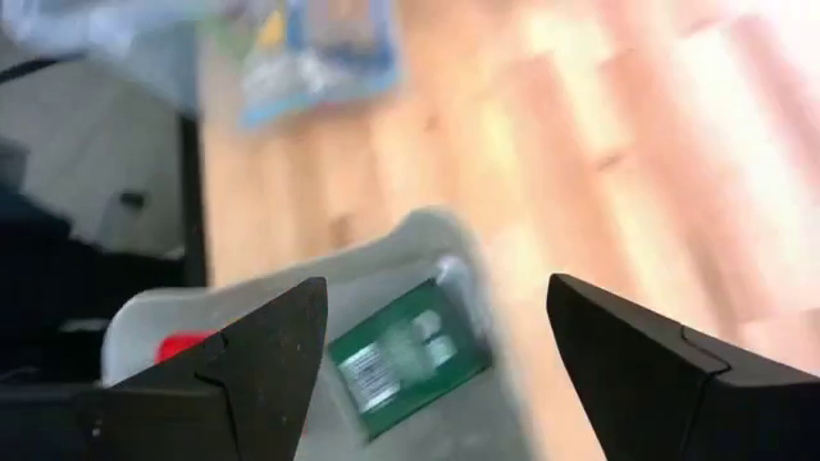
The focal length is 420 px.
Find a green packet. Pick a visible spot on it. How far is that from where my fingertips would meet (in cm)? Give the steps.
Where the fingertips would meet: pixel (446, 301), depth ≈ 10.9 cm
Green packet: pixel (408, 354), depth ≈ 22.9 cm
Forward = object depth - fingertip depth = 22.9 - 10.9 = 12.0 cm
Right of the fingertips ≈ -0.9 cm
Down from the fingertips ≈ 4.9 cm
Distance = √(forward² + right² + down²) = √(12.0² + (-0.9)² + 4.9²) = 13.0 cm
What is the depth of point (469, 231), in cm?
27.5
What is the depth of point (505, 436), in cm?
23.2
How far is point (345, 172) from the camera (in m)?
0.303
